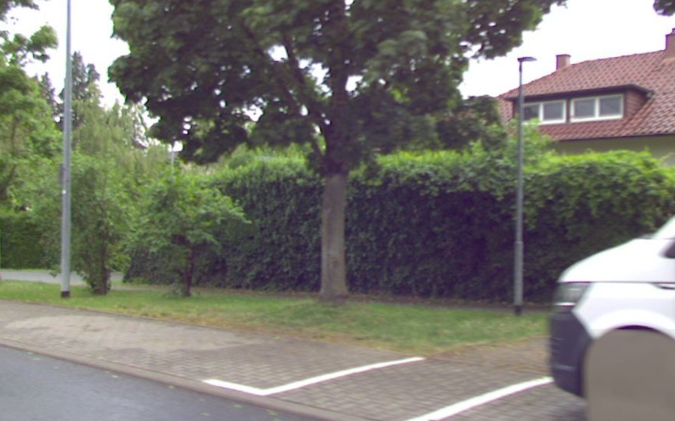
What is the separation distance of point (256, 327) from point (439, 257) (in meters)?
6.09

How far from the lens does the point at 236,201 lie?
52.2 ft

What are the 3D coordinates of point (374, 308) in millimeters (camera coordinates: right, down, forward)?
(653, 1638, 13270)

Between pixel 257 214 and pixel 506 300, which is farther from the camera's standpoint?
pixel 257 214

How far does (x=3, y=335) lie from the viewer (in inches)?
391

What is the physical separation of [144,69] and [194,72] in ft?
3.35

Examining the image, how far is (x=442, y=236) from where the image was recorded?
1536 cm

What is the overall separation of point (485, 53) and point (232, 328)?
236 inches

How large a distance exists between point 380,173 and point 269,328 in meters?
6.28

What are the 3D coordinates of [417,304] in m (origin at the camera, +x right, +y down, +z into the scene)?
(1.54, 1.76, 14.77)

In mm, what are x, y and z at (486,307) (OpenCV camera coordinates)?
(2707, 1712, 13833)

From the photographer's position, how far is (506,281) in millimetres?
14538

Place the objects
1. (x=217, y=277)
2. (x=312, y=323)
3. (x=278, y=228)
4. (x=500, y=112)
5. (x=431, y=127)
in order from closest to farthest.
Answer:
(x=431, y=127) < (x=312, y=323) < (x=500, y=112) < (x=278, y=228) < (x=217, y=277)

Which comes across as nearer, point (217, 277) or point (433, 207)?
point (433, 207)

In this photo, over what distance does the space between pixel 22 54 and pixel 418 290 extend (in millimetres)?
13386

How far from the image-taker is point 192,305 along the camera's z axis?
1335 centimetres

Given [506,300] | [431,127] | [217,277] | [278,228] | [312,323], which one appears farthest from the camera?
[217,277]

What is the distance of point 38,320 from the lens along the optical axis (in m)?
11.2

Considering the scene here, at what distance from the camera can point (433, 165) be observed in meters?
15.4

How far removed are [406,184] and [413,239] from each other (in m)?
1.15

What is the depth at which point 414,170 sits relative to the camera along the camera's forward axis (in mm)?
15262

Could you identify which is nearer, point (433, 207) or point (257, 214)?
point (433, 207)

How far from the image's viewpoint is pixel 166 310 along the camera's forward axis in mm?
12563
